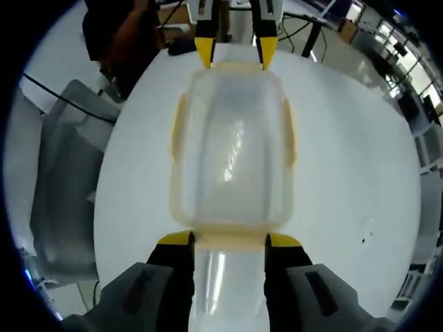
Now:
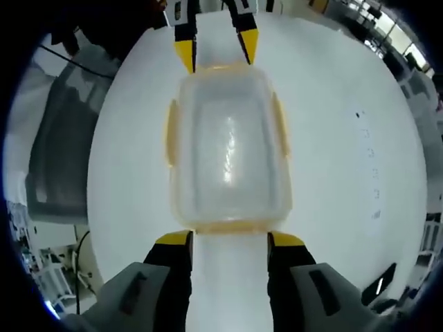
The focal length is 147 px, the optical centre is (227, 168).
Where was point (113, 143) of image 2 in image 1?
[122, 238]
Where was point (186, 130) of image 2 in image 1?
[200, 264]
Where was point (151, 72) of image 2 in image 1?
[158, 155]
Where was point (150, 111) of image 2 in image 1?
[160, 225]
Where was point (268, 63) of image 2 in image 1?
[302, 186]
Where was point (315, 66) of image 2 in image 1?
[350, 181]
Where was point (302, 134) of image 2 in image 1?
hidden
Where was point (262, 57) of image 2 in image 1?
[299, 171]
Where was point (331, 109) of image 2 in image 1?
[341, 244]
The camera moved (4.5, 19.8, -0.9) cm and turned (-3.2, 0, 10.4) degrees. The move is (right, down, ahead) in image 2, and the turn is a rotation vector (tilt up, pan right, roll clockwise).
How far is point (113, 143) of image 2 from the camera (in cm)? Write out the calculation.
Match in image 1: (122, 238)
Lens distortion: too large to triangulate
Depth by eye ≈ 21.1 cm
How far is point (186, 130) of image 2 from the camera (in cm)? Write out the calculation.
Match in image 1: (200, 264)
Lens distortion: too large to triangulate
Depth by eye ≈ 20.5 cm
